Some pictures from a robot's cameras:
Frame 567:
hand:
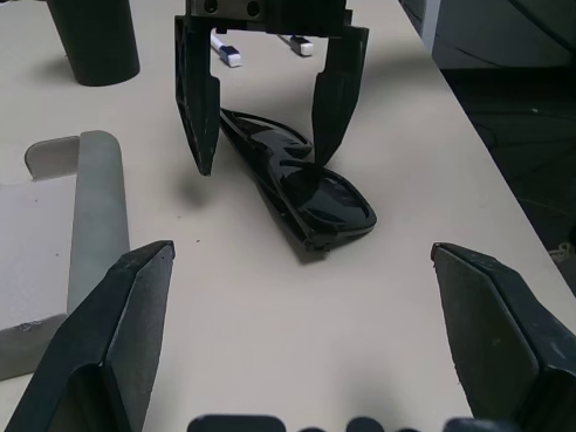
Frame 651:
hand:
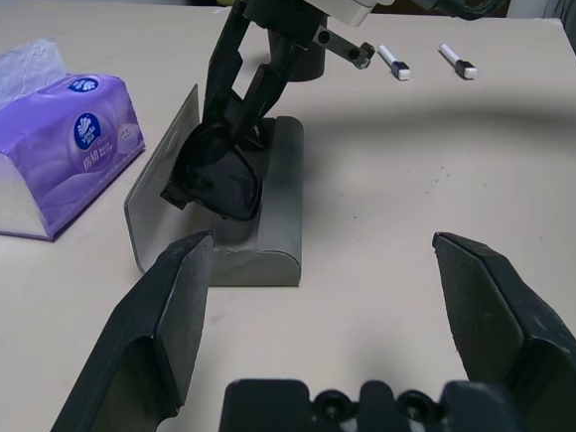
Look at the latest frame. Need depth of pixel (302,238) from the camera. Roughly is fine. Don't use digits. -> Twenty-three centimetres
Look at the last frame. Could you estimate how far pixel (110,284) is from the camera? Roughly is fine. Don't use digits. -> Twenty-one centimetres
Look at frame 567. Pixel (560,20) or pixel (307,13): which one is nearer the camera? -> Pixel (307,13)
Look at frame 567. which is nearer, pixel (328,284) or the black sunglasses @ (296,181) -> Pixel (328,284)
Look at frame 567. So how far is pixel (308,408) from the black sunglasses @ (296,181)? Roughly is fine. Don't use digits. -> Twelve centimetres
